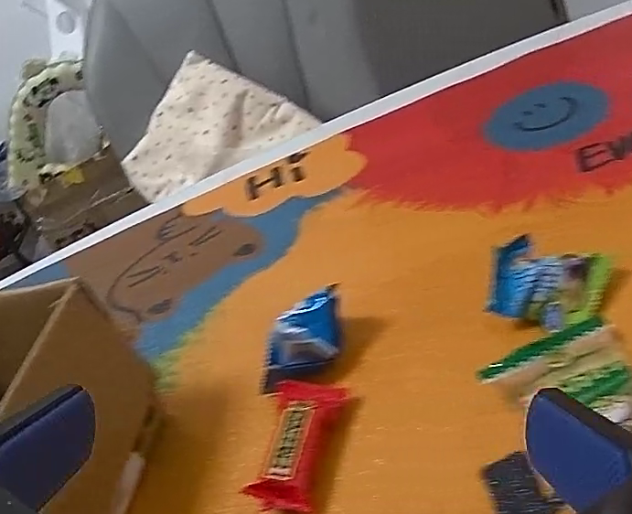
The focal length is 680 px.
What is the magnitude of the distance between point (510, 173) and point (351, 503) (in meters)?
0.243

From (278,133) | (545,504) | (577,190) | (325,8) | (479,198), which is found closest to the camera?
(545,504)

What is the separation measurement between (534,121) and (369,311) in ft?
0.649

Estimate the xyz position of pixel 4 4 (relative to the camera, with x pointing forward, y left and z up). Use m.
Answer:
(1.797, 0.932, 0.750)

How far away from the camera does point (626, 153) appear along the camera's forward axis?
39.7cm

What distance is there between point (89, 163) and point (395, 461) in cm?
163.6

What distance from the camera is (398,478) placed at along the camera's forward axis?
0.289 m

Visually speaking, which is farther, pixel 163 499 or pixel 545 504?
pixel 163 499

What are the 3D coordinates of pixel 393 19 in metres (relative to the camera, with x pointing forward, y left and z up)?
(1.973, -0.236, 0.714)

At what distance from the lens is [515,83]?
0.525 m

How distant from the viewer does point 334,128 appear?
23.22 inches

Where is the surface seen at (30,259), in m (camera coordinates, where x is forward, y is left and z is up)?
(2.121, 0.938, -0.013)

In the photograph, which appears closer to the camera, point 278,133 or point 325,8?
point 325,8

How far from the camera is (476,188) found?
0.435 meters

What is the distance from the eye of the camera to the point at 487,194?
1.396 feet

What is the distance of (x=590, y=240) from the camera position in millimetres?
352

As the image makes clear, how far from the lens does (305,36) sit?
102.8 centimetres

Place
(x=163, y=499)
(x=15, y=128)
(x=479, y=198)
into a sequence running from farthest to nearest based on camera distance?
1. (x=15, y=128)
2. (x=479, y=198)
3. (x=163, y=499)

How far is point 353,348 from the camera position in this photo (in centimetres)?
36.7

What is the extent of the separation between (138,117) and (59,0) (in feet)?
2.897

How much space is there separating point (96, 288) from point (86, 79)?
2.136 feet

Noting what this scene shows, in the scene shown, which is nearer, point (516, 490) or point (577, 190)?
point (516, 490)

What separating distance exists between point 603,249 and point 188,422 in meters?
0.246
